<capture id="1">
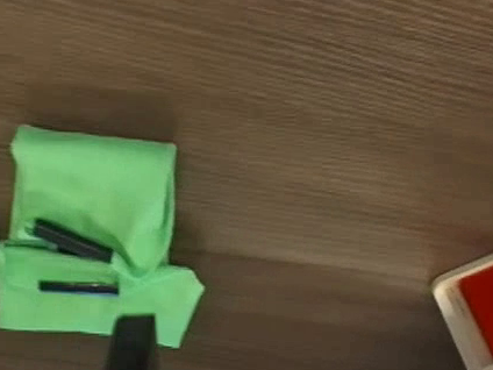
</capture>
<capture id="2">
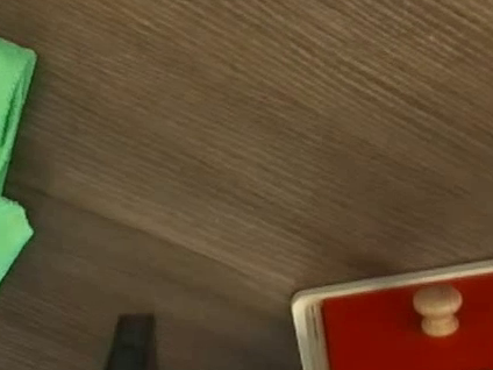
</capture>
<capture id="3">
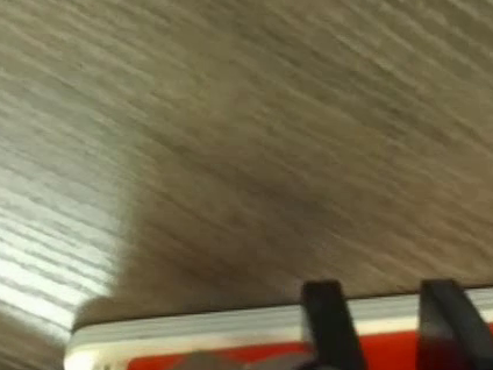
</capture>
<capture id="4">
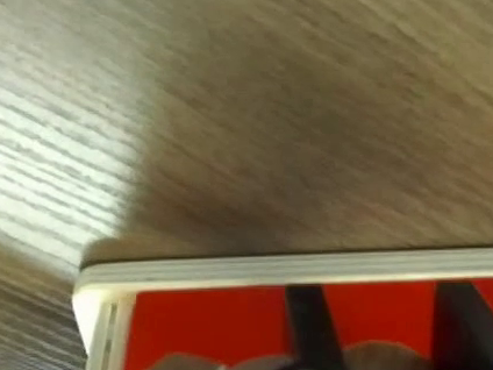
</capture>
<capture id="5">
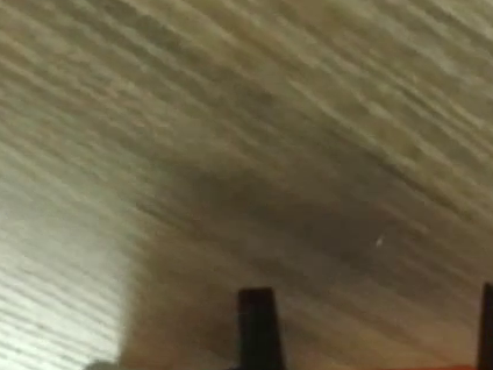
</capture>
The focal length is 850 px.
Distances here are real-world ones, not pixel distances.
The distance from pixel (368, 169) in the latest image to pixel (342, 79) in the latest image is 2 cm.
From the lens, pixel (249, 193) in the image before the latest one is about 21 cm away.
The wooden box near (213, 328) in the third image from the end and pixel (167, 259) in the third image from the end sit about 2 cm from each other.
